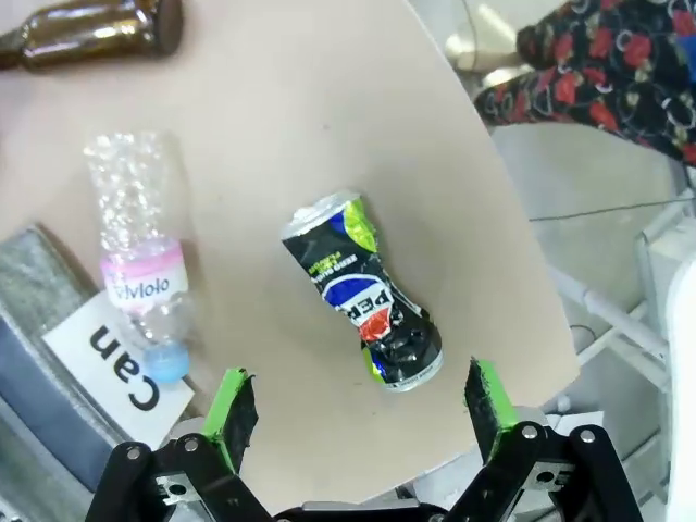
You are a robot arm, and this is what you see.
(1) Could you work out the distance between the point at column 609, row 406 and the dark can @ column 361, row 308?
Solution: Approximately 1852 millimetres.
(2) Could you work out the distance between the point at column 487, row 319 and the basket @ column 33, row 327?
Solution: Approximately 327 millimetres.
(3) Could you work out the distance between the point at column 663, row 170 and the point at column 284, row 210?
Solution: Approximately 1619 millimetres.
(4) Could you work out the distance between the point at column 323, row 123 and the point at column 582, row 218?
Solution: Approximately 1266 millimetres.
